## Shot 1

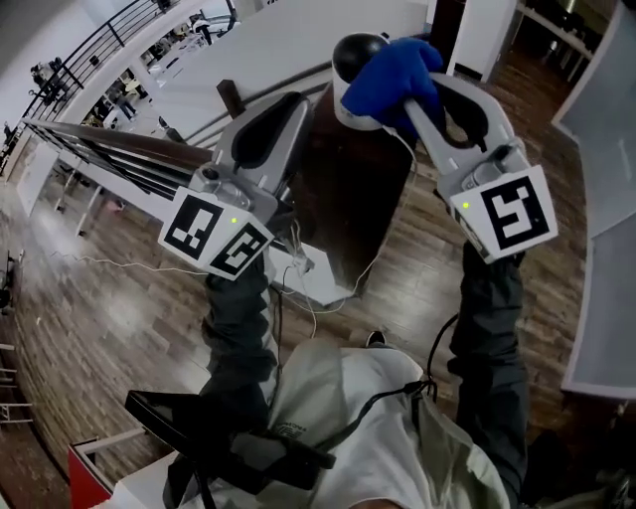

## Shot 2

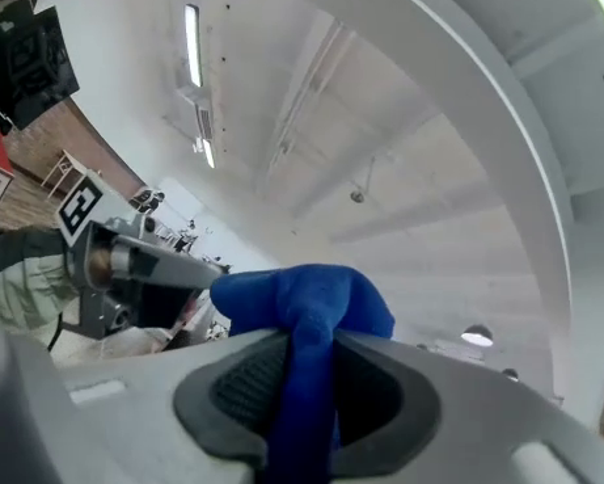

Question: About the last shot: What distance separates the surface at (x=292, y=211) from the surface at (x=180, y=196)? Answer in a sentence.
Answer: A straight line from the surface at (x=292, y=211) to the surface at (x=180, y=196) would be 13 feet long.

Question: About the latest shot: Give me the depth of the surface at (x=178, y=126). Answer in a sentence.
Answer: The camera is separated from the surface at (x=178, y=126) by 14 feet.

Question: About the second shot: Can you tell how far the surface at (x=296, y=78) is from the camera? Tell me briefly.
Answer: The surface at (x=296, y=78) is at a depth of 7 feet.

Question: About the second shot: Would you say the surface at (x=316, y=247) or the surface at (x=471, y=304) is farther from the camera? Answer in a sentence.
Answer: Of the surface at (x=316, y=247) and the surface at (x=471, y=304), the camera is farther from the surface at (x=316, y=247).

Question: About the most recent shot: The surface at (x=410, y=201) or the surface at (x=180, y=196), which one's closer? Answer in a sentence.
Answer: Comparing the surface at (x=180, y=196) with the surface at (x=410, y=201), the nearer to the camera is the surface at (x=410, y=201).

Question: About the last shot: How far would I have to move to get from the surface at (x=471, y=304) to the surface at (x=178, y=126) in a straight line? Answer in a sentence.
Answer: Measured in 3D, the distance from the surface at (x=471, y=304) to the surface at (x=178, y=126) is 28 feet.

